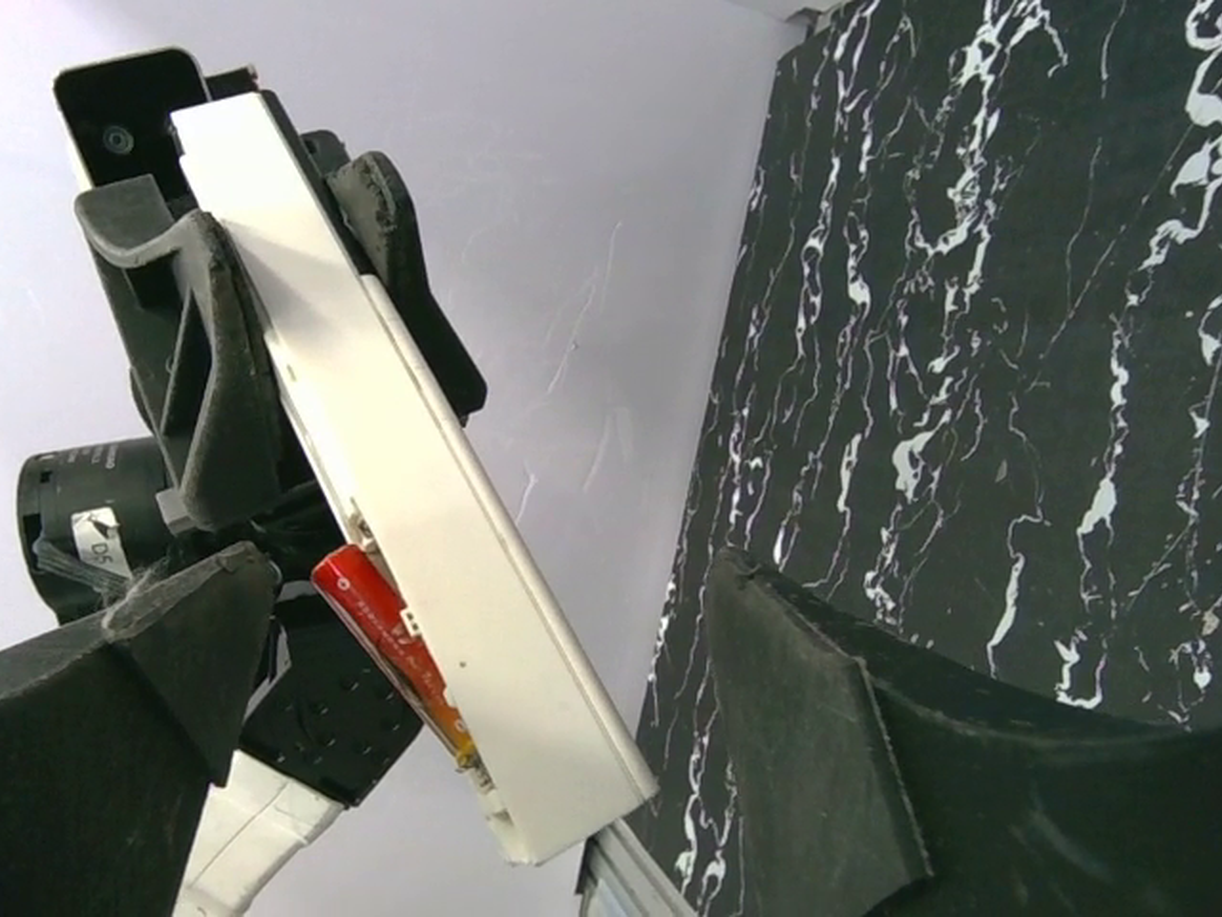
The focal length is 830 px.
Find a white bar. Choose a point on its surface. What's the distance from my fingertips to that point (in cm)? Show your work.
Where the fingertips would meet: at (480, 565), depth ≈ 14.9 cm
White bar: at (384, 440), depth ≈ 13.7 cm
Forward = object depth − fingertip depth = 13.7 − 14.9 = -1.2 cm
Right of the fingertips ≈ -1.5 cm
Down from the fingertips ≈ -2.2 cm
Straight-line distance = √(forward² + right² + down²) = √((-1.2)² + (-1.5)² + (-2.2)²) = 2.9 cm
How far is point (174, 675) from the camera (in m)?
0.102
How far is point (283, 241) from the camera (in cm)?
15.0
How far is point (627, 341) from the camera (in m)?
0.737
